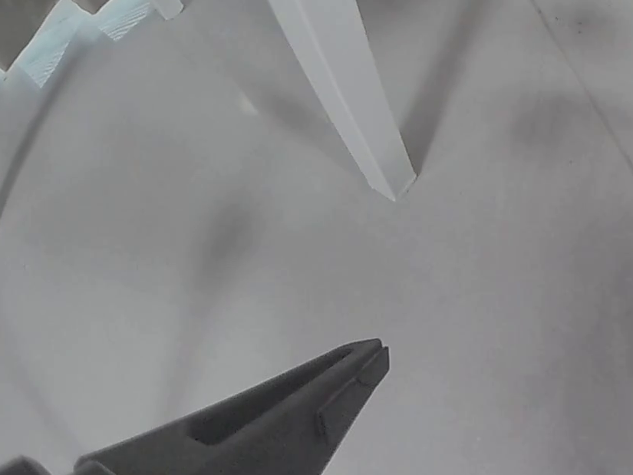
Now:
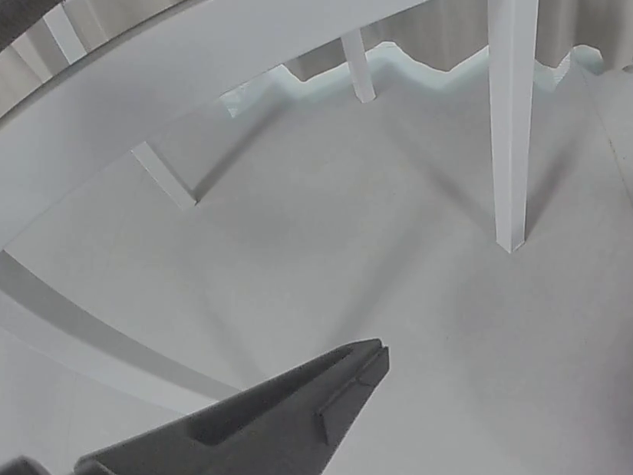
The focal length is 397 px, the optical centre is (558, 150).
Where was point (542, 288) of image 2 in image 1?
[461, 246]
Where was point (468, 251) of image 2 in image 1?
[330, 207]
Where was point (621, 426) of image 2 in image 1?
out of view
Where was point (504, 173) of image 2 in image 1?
[317, 46]
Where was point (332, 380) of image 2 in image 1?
on the gripper
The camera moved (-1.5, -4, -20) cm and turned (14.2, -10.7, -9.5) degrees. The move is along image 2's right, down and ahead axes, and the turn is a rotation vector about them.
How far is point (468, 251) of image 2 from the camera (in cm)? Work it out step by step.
Match in image 1: (330, 207)
Lens distortion: too large to triangulate
Depth ~ 47.9 cm
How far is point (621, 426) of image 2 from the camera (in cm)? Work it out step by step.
Match in image 1: out of view, so can't triangulate
Depth ~ 35.8 cm
